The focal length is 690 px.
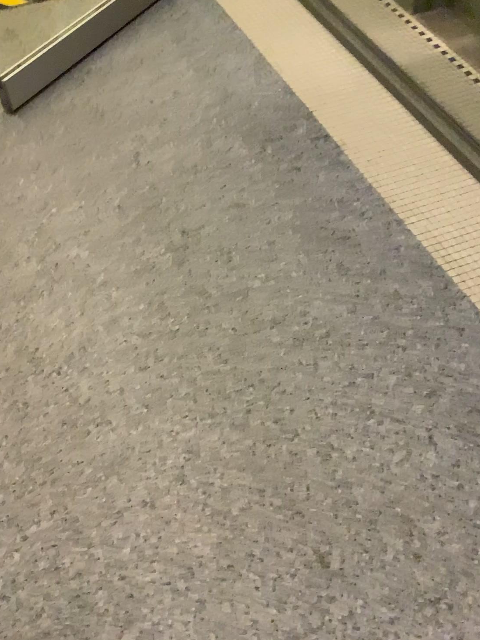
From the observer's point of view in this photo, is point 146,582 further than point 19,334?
No

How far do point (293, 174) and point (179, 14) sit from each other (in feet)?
3.04

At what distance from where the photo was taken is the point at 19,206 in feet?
5.77

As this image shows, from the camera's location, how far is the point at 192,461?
52.8 inches

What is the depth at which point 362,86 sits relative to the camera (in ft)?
7.01

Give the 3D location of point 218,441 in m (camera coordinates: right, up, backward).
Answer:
(-0.04, -0.24, -1.37)

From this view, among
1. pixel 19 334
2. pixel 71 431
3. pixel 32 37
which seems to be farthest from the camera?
pixel 32 37

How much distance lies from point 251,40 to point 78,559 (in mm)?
1752

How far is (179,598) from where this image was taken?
1185 mm

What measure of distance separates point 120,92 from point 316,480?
4.46 ft

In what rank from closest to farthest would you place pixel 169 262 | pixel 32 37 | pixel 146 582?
pixel 146 582
pixel 169 262
pixel 32 37

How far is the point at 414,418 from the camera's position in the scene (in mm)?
1408

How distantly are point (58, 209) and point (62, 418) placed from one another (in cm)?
62

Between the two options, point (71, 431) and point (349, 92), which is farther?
point (349, 92)

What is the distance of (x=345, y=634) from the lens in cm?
116

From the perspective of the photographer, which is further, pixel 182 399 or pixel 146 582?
pixel 182 399

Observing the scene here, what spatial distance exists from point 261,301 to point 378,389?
334mm

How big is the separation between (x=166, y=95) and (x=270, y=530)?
4.48 ft

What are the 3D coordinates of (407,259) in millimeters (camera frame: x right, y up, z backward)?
(406, 148, -1680)

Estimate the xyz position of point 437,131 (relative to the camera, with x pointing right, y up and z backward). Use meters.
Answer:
(0.56, 0.54, -1.96)

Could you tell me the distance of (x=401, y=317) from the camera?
1567 millimetres

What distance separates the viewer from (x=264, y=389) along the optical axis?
145 cm

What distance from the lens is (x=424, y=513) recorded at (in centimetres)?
129
